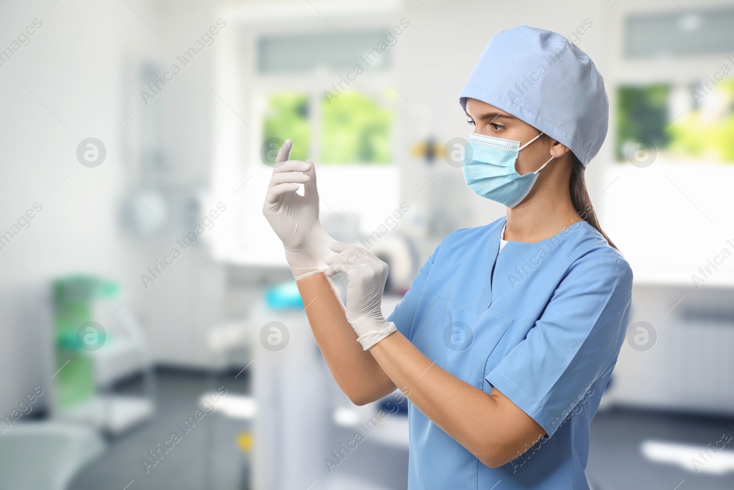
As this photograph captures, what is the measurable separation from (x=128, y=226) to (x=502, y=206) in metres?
1.42

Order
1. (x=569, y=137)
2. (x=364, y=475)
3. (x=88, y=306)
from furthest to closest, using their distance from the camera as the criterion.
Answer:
(x=88, y=306) → (x=364, y=475) → (x=569, y=137)

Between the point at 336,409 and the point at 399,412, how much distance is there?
240mm

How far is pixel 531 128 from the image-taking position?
2.18ft

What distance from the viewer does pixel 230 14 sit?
173 cm

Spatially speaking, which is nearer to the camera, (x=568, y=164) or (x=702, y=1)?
(x=568, y=164)

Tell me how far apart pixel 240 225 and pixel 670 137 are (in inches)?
65.8

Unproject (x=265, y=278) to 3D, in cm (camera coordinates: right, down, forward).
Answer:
(-38, 12, 175)

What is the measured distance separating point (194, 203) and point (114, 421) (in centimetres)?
91

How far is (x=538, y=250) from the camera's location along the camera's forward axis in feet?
2.17

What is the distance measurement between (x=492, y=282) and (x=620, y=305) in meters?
0.18

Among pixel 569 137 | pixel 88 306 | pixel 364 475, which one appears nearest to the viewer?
pixel 569 137

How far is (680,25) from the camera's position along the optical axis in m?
1.66

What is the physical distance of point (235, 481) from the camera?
5.70 ft

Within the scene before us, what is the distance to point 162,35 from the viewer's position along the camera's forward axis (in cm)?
176

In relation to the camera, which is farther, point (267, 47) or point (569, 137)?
point (267, 47)

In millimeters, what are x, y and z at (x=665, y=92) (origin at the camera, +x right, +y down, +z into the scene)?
(1102, -564, 1737)

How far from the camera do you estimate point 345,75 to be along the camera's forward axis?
164 cm

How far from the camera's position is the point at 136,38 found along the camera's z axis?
5.83 ft

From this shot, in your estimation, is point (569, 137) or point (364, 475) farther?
point (364, 475)

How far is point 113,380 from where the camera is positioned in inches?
72.2

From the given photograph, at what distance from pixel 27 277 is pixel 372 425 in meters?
1.36

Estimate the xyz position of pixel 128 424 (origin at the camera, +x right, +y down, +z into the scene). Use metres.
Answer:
(-0.94, 0.70, 1.85)
